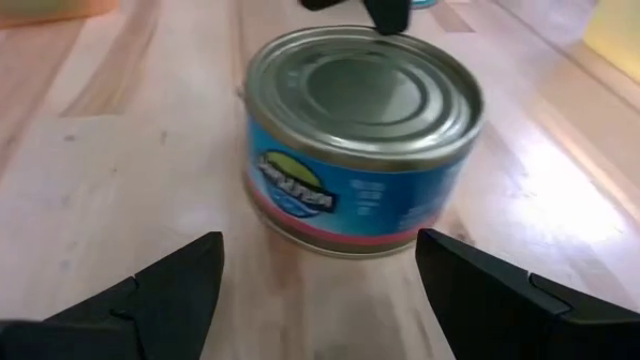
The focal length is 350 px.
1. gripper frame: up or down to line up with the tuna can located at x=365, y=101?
up
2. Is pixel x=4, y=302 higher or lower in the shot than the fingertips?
lower
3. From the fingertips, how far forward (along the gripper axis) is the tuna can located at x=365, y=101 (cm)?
1.5cm
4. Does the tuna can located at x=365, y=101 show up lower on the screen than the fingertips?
no
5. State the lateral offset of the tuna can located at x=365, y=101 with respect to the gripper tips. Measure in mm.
right 11mm
